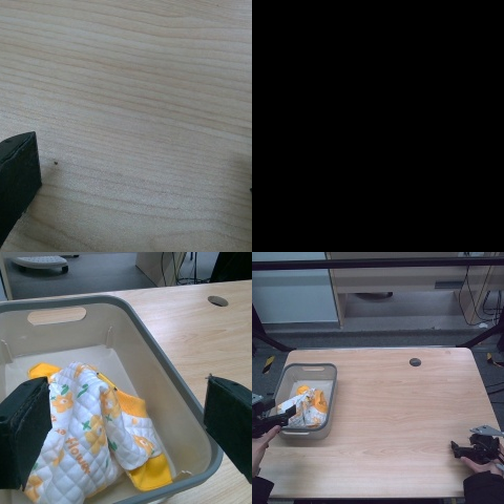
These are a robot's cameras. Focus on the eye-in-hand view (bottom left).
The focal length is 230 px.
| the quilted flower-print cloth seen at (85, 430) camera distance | 17.6 cm. |
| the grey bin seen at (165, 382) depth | 25.8 cm. |
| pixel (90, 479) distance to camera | 17.8 cm. |
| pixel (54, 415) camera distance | 22.5 cm. |
